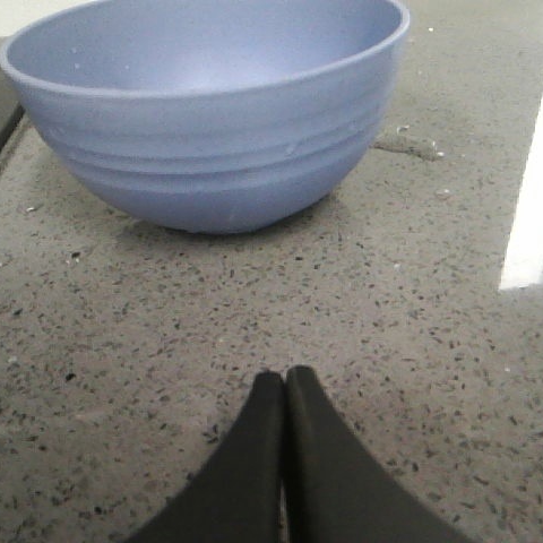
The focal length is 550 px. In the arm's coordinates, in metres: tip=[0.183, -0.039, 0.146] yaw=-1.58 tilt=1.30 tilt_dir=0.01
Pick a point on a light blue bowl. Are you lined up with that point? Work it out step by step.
Light blue bowl: at (206, 113)
Going straight down, the gripper lands at: (301, 494)
Offset right in the image ≈ -0.019 m
Offset up in the image ≈ 0.073 m
Image right, in the arm's axes = (cos(yaw), sin(yaw)) = (cos(-1.58), sin(-1.58)) = (-0.009, -1.000)
Image up, in the arm's axes = (-sin(yaw), cos(yaw)) = (1.000, -0.009)
Move = offset right × image right + offset up × image up = -0.019 × (-0.009, -1.000) + 0.073 × (1.000, -0.009) = (0.073, 0.018) m
New position = tip + move = (0.183, -0.039) + (0.073, 0.018) = (0.256, -0.021) m
Length of the move = √(0.073² + 0.018²) = 0.075 m
Lined up (within 0.02 m)? 0.075 ≥ 0.02, so no
